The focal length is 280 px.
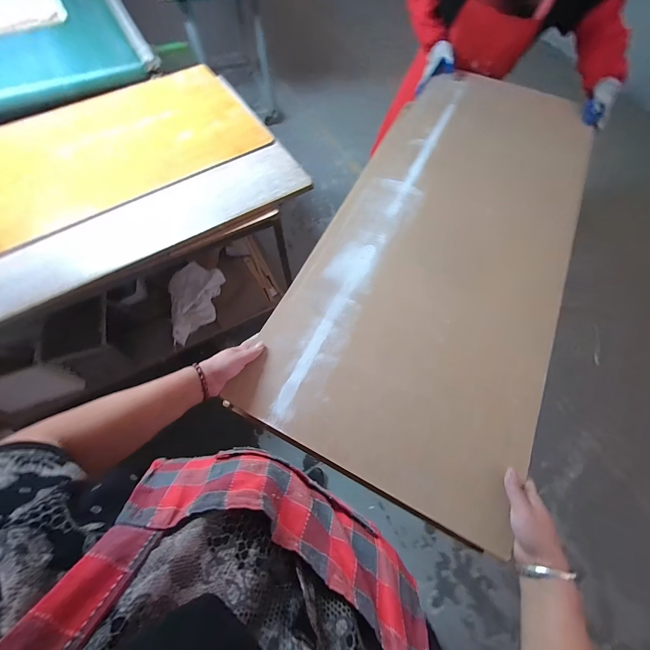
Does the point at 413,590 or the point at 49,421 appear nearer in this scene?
the point at 413,590

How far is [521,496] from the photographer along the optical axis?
0.401 meters

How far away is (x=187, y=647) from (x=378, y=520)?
1210 mm

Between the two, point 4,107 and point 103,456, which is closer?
point 103,456

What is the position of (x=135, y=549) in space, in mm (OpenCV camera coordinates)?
(-110, 131, 164)

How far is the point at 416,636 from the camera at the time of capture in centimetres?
20.5

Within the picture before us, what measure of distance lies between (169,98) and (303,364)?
4.169 ft

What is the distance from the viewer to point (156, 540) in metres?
0.174

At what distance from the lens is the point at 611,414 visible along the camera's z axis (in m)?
1.281

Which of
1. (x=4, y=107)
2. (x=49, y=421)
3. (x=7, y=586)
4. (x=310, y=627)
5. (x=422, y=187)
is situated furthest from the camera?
(x=4, y=107)

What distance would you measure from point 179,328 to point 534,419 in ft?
4.090

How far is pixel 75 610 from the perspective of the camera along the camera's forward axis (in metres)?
0.132

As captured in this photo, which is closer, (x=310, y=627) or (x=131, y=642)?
(x=131, y=642)

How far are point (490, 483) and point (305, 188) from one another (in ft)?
2.970

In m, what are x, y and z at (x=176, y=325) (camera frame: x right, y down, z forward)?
(-0.640, 0.001, 1.217)

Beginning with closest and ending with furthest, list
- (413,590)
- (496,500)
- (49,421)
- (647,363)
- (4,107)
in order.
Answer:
(413,590) → (49,421) → (496,500) → (4,107) → (647,363)

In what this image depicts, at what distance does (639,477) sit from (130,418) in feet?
6.075

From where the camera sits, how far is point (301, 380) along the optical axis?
0.495m

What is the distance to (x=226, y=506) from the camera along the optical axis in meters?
0.197

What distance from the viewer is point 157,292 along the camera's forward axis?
132.4 cm

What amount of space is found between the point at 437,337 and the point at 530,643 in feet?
1.339

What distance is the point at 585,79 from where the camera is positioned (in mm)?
866

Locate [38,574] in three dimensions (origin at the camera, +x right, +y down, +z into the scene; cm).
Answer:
(-13.6, 11.9, 13.4)
